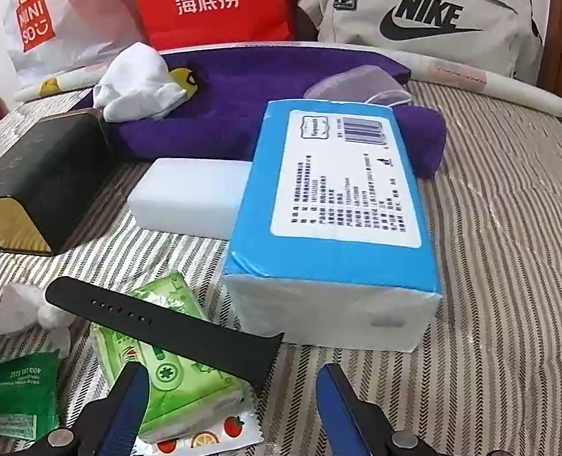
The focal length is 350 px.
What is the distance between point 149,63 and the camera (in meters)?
0.32

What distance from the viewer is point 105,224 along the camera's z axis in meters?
0.25

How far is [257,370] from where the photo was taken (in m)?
0.14

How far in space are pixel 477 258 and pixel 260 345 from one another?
16.1 centimetres

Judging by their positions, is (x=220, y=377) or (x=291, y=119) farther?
(x=291, y=119)

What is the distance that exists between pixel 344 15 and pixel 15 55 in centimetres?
54.6

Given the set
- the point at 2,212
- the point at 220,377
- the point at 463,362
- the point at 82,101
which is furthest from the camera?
the point at 82,101

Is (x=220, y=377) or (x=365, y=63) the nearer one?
(x=220, y=377)

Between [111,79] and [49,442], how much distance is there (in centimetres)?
35.1

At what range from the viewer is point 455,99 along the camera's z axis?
15.20 inches

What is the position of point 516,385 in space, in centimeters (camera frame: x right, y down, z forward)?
(13.5, 7.9, 15.0)

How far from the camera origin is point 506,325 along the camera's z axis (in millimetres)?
175

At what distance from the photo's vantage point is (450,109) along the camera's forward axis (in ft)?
1.20

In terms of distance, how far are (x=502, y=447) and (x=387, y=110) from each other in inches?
8.46

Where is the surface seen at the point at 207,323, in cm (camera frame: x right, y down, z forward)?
(-3.3, 4.4, 15.6)

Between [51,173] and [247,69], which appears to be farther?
[247,69]

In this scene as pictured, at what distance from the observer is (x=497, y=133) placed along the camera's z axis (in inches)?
13.21

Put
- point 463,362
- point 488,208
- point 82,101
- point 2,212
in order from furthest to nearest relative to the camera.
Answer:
point 82,101 > point 488,208 > point 2,212 > point 463,362

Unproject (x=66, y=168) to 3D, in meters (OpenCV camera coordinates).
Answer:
(-0.158, -0.050, 0.229)

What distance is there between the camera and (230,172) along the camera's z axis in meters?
0.23

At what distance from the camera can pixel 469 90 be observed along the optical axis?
40.4 cm

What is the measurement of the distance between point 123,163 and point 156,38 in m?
0.33

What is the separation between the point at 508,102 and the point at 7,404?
2.017ft
